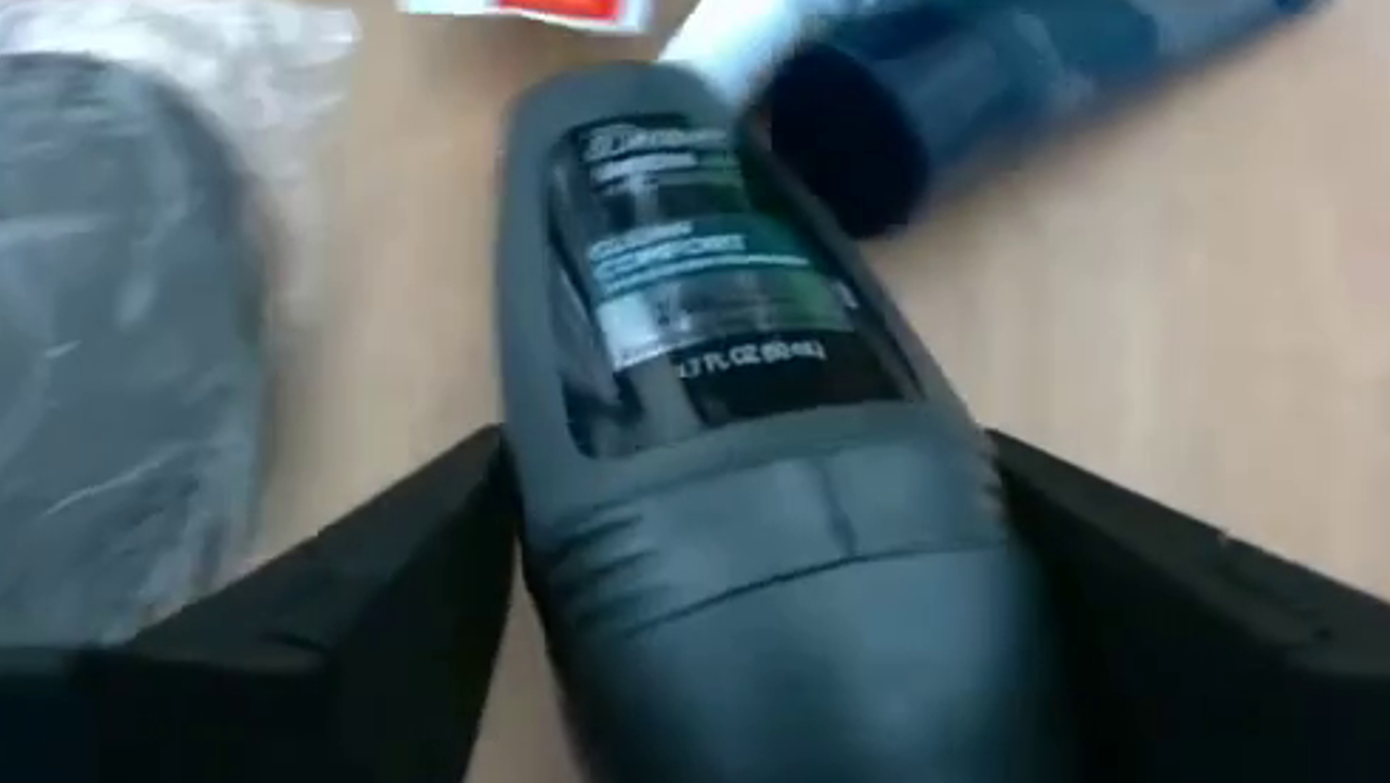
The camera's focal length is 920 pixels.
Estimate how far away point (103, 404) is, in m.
0.114
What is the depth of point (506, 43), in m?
0.149
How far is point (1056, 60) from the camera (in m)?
0.127
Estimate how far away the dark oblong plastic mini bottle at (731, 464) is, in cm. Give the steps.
Actual size ≈ 4.3 cm
Edges: (523, 525), (956, 400)
Size in the image = √((956 − 523)² + (525 − 400)²) = 451 px
Distance from the camera = focal length × actual size / size in the image = 920 × 4.3 / 451 = 8.8 cm
